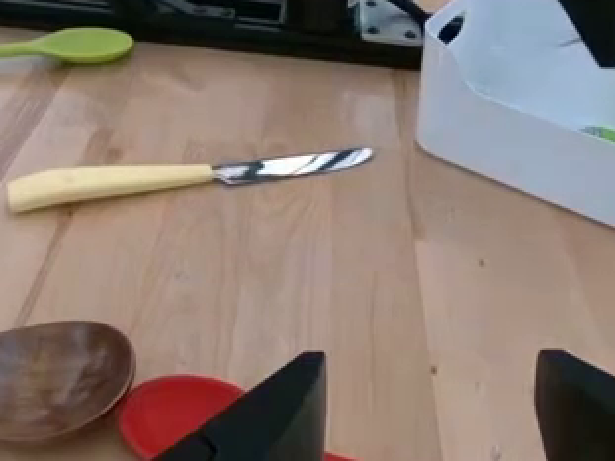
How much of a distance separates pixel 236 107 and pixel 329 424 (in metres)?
0.258

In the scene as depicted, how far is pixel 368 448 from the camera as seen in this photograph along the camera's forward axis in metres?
0.262

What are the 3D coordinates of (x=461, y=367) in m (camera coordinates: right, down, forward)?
(0.074, 0.065, 0.298)

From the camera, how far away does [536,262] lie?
1.176 feet

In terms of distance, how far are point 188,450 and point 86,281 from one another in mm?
271

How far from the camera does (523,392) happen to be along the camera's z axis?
0.944 feet

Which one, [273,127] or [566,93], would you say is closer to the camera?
[273,127]

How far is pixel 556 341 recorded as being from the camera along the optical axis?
1.029 feet

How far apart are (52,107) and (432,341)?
0.967 ft

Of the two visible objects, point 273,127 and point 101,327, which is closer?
point 101,327

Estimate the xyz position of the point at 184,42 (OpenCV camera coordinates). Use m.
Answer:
(-0.094, -0.146, 0.519)

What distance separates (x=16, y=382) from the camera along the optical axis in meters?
0.260

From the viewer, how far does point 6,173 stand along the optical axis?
384 millimetres

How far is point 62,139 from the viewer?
0.414 m

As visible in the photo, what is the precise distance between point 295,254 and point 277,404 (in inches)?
10.53

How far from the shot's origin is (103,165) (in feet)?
1.301

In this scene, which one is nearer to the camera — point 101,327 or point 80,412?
point 80,412

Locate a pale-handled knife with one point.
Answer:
(176,181)
